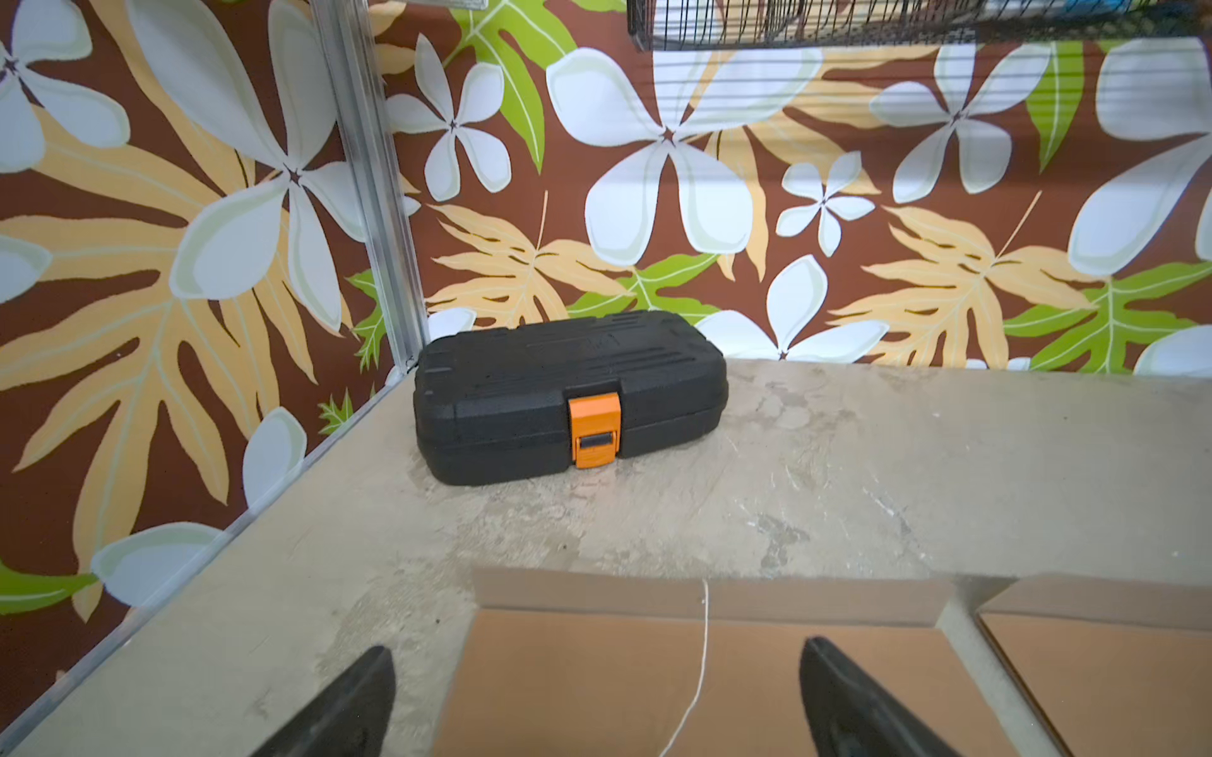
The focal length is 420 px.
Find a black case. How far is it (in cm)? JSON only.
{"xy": [499, 380], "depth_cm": 30.5}
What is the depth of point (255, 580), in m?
0.25
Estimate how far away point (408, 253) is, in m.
0.50
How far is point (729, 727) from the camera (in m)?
0.17
